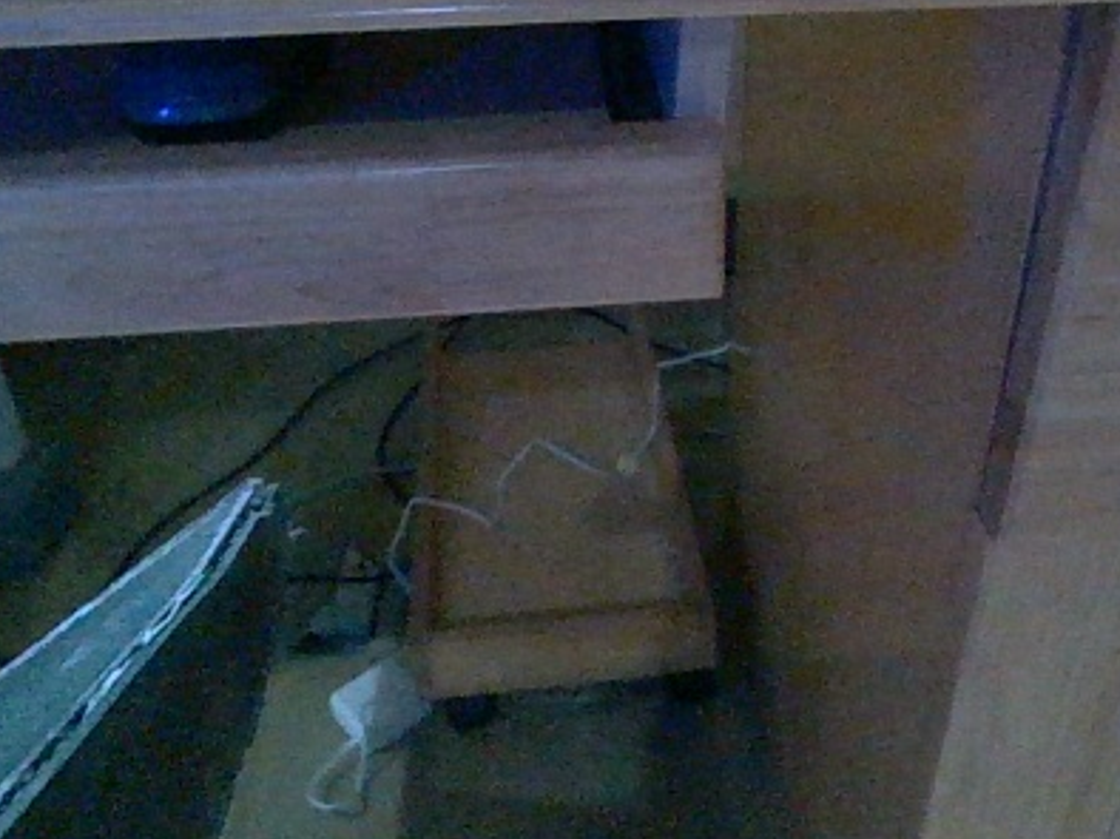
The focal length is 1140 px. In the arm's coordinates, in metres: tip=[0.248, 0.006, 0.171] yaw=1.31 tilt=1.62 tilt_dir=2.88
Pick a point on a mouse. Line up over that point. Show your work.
Mouse: pixel (203, 95)
Going straight down, the gripper lands at: (735, 526)
Gap right in the picture ≈ -0.122 m
Gap up in the picture ≈ 0.196 m
Picture right, in the arm's axes = (cos(yaw), sin(yaw)) = (cos(1.31), sin(1.31)) = (0.258, 0.966)
Picture up, in the arm's axes = (-sin(yaw), cos(yaw)) = (-0.966, 0.258)
Move = gap right · picture right + gap up · picture up = -0.122 · (0.258, 0.966) + 0.196 · (-0.966, 0.258) = (-0.221, -0.067) m
Target = tip + move = (0.248, 0.006) + (-0.221, -0.067) = (0.027, -0.061) m
Distance to move = √((-0.221)² + (-0.067)²) = 0.231 m
Lined up to begin with (within 0.02 m)? 0.231 ≥ 0.02, so no
